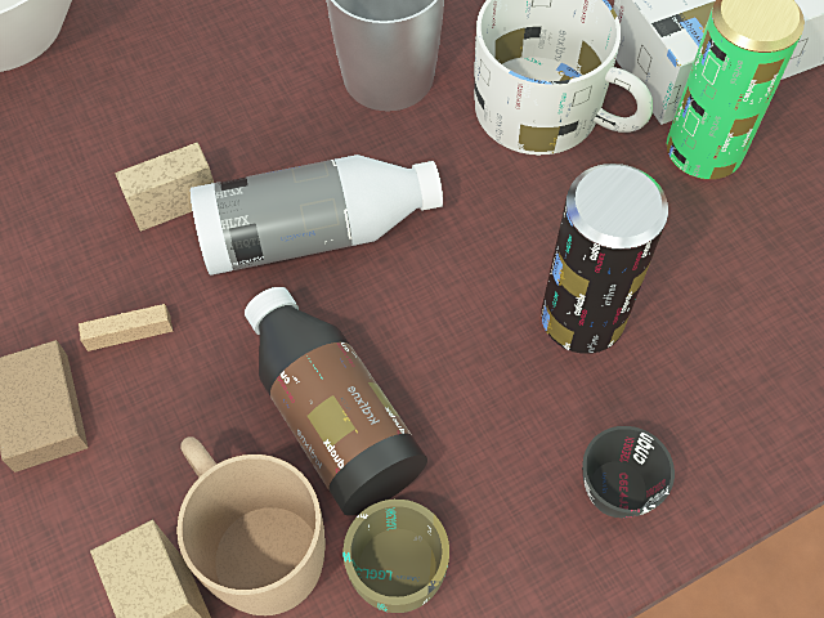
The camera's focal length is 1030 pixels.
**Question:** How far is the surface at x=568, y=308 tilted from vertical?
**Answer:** 0 degrees.

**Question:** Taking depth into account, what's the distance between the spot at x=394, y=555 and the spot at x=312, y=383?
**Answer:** 108 millimeters.

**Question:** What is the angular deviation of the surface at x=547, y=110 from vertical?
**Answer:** 1 degree.

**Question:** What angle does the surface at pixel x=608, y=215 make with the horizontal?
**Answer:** 0 degrees.

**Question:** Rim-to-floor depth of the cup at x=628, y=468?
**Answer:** 33 millimeters.

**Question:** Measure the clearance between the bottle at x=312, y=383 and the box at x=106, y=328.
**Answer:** 51 millimeters.

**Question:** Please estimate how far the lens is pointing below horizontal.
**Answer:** 62 degrees.

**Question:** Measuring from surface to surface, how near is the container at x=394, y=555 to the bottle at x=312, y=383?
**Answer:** 8 millimeters.

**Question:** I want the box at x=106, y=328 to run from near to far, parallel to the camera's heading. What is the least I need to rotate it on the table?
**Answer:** 76 degrees.

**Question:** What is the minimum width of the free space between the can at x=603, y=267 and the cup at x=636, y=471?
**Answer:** 62 millimeters.

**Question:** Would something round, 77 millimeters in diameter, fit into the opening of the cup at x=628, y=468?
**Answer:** No.

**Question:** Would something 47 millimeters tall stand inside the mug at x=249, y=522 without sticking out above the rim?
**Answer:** Yes.

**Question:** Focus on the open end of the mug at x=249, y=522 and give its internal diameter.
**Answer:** 67 millimeters.

